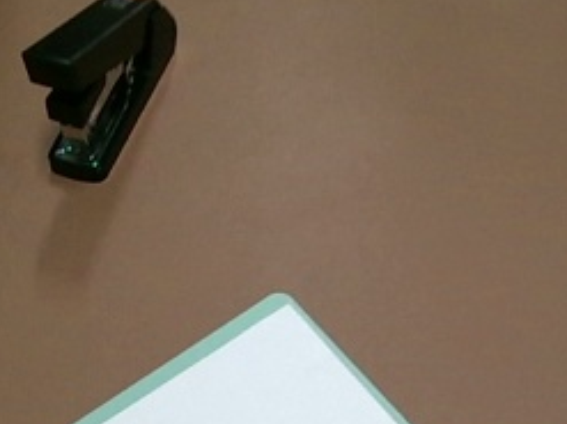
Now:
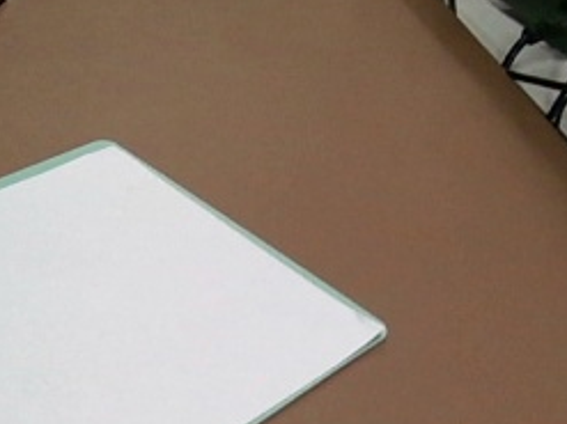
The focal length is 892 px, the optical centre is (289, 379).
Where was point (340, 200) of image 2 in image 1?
[520, 384]
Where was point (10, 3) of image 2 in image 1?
[179, 55]
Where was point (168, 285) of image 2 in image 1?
out of view
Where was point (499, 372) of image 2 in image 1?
out of view
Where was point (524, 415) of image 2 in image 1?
out of view
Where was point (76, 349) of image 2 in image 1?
out of view
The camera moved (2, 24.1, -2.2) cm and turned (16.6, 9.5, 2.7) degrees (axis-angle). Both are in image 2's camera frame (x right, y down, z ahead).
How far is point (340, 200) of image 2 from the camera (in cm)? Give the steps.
In image 1: (520, 384)
Lens distortion: small
Corrected for the turn = (520, 384) rotated by (-16.6, -9.5, -2.7) degrees = (379, 639)
Parallax in y = 639 - 200 = 439 px
Pixels from centre = 639 - 379 = 260 px
Depth = (focal length * move down - pixels from centre * move ahead) / parallax = (892 * 24.1 - 260 * (-2.2)) / 439 = (21497.2 - (-572)) / 439 = 22069.2 / 439 = 50.3 cm
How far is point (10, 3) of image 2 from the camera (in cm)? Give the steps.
In image 1: (179, 55)
Lens distortion: small
Corrected for the turn = (179, 55) rotated by (-16.6, -9.5, -2.7) degrees = (26, 330)
Parallax in y = 330 - 3 = 327 px
Pixels from centre = 330 - 379 = -49 px
Depth = (focal length * move down - pixels from centre * move ahead) / parallax = (892 * 24.1 - (-49) * (-2.2)) / 327 = (21497.2 - 107.8) / 327 = 21389.4 / 327 = 65.4 cm
